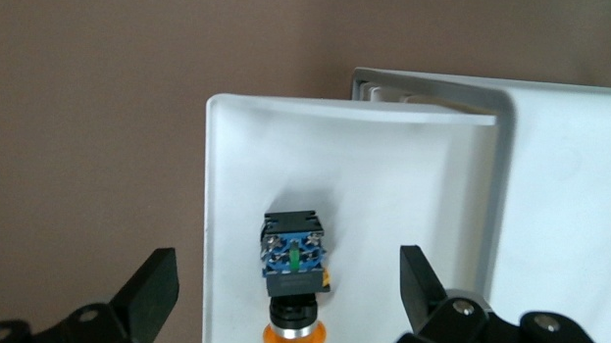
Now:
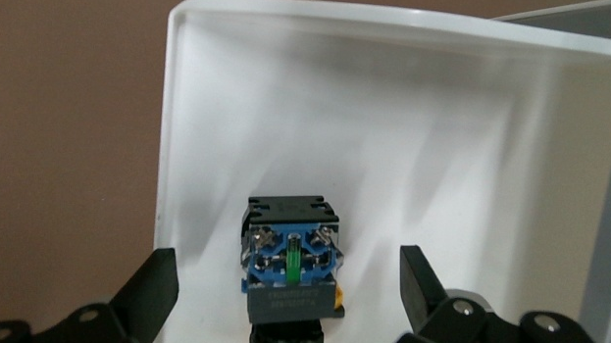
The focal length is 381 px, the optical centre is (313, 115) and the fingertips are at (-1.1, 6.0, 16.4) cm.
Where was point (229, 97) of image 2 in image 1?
[250, 149]
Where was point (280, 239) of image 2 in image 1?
[285, 243]
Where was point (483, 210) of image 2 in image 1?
[432, 212]
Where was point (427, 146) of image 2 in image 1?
[388, 172]
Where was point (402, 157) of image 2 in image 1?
[370, 181]
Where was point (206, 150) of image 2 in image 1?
[236, 184]
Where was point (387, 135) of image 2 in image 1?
[359, 168]
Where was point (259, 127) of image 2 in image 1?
[271, 168]
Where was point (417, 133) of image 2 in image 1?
[380, 165]
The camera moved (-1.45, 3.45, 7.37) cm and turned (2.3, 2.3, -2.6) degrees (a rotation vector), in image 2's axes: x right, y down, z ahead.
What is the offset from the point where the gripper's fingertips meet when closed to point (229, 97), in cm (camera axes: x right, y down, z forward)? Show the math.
Same point in image 1: (250, 149)
Lens distortion: small
With the camera's turn undone = (250, 149) rotated by (-2.3, -2.3, 2.6) degrees = (232, 162)
Shift in y = 162 − 97 = 65 px
Pixels from centre = 162 − 115 = 47 px
Depth = (focal length × move down − pixels from centre × move ahead) ÷ shift = (381 × 3.45 − 47 × 7.37) ÷ 65 = (1314.45 − 346.39) ÷ 65 = 968.06 ÷ 65 = 14.9 cm
Right of the camera = (x − centre x) × depth ÷ focal length = (229 − 313) × 14.9 ÷ 381 = -3.3 cm
Down from the camera = (y − centre y) × depth ÷ focal length = (97 − 115) × 14.9 ÷ 381 = -0.7 cm
From the fingertips = (right, down, depth) − fingertips = (-3.3, -0.7, 14.9) − (-1.1, 6.0, 16.4) = (-2.2, -6.7, -1.5) cm
Between the fingers? no
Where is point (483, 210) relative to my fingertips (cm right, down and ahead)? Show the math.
Same point in image 1: (432, 212)
Lens distortion: small
With the camera's turn undone = (432, 212) rotated by (-2.3, -2.3, 2.6) degrees = (412, 232)
Shift in x = 412 − 483 = -71 px
Pixels from centre = 412 − 313 = 99 px
Depth = (focal length × move right − pixels from centre × move ahead) ÷ shift = (381 × (-1.45) − 99 × 7.37) ÷ (-71) = (-552.45 − 729.63) ÷ (-71) = -1282.08 ÷ (-71) = 18.1 cm
Right of the camera = (x − centre x) × depth ÷ focal length = (483 − 313) × 18.1 ÷ 381 = 8.1 cm
Down from the camera = (y − centre y) × depth ÷ focal length = (210 − 115) × 18.1 ÷ 381 = 4.5 cm
From the fingertips = (right, down, depth) − fingertips = (8.1, 4.5, 18.1) − (-1.1, 6.0, 16.4) = (9.2, -1.5, 1.7) cm
Between the fingers? no
